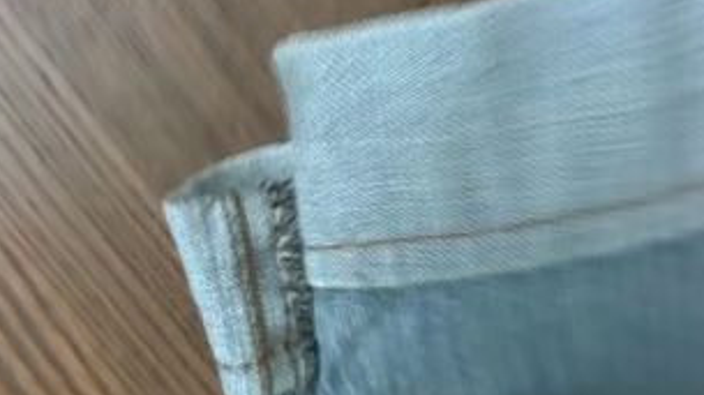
point (125, 296) depth (from camera): 0.130 metres
point (225, 248) depth value: 0.118 metres
point (100, 229) depth (from camera): 0.128 metres
estimated 3D distance, point (645, 33) to point (642, 287): 0.036 metres
depth reading for point (386, 5): 0.114 metres
